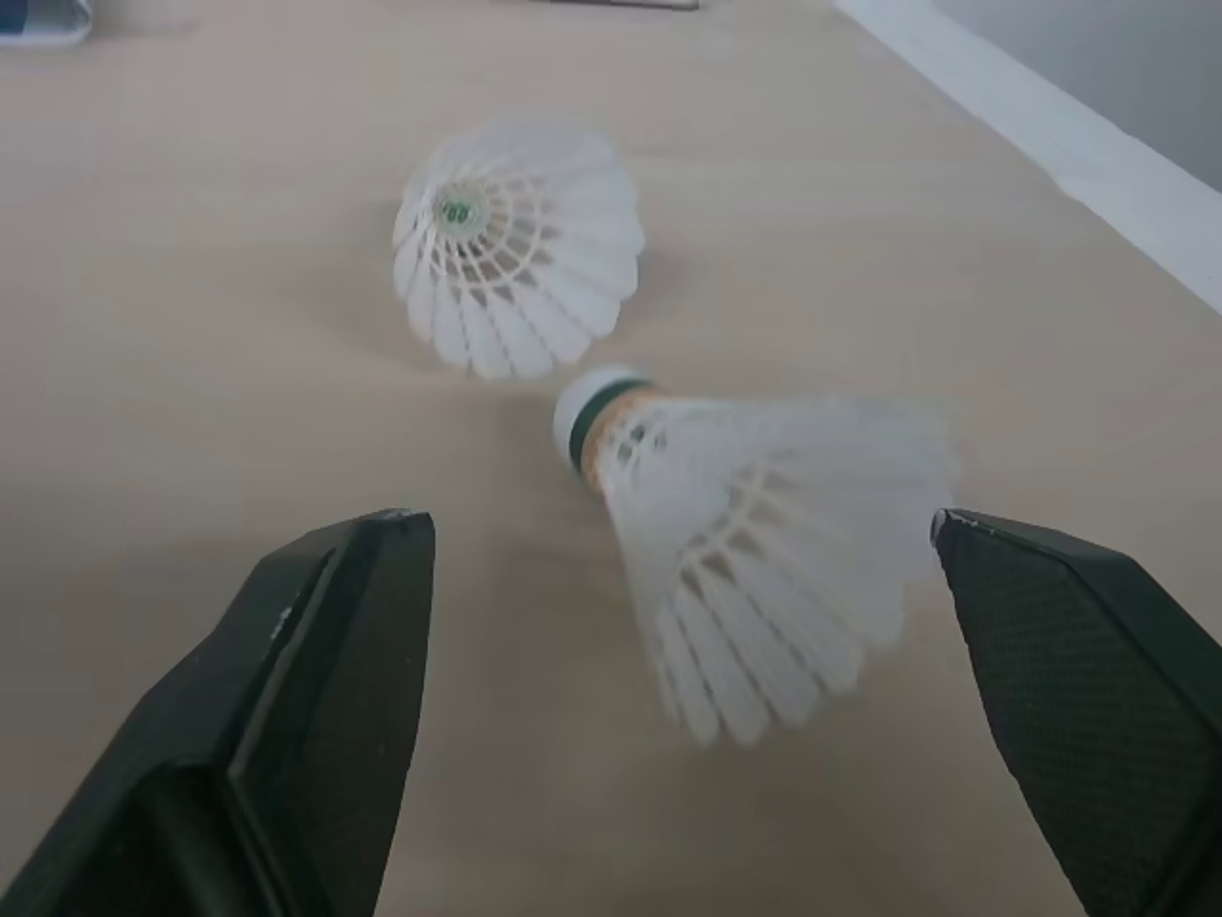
measured depth of the pinched shuttlecock seen at (x=520, y=239):
18.0cm
object width the pinched shuttlecock seen at (x=520, y=239):
5.9cm
